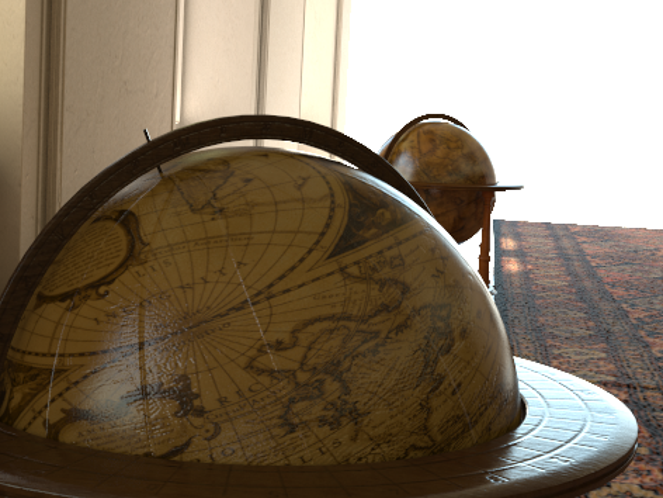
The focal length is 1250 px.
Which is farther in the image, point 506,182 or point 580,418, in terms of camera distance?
point 506,182

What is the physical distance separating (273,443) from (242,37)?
47.6 feet

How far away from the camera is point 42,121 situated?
8.53 meters

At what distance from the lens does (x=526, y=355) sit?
24.6 ft

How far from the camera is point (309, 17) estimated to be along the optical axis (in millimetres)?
23530

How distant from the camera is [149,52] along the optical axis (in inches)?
422

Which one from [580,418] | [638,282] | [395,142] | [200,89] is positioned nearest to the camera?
[580,418]

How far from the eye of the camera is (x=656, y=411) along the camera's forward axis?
624 cm

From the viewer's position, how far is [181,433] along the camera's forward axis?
1.68 metres

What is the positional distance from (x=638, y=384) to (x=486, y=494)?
5423mm

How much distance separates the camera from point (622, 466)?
71.9 inches

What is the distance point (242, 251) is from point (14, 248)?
22.3ft

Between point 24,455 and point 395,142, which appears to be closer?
point 24,455

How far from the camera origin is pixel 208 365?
1.69 m

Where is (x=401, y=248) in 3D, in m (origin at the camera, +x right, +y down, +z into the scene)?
(0.10, 0.00, 1.87)

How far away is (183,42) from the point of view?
1589 centimetres

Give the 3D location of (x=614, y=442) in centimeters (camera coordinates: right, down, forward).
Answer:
(42, 29, 187)

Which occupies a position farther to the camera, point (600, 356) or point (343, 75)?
point (343, 75)

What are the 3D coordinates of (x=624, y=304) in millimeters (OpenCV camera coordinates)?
(2285, 432, 9758)

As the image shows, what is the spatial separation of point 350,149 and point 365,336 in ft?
1.72

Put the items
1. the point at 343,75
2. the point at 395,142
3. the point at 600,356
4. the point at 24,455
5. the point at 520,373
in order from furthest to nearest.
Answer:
the point at 343,75, the point at 395,142, the point at 600,356, the point at 520,373, the point at 24,455

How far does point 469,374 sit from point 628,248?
1256cm

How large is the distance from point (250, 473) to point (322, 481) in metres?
0.10
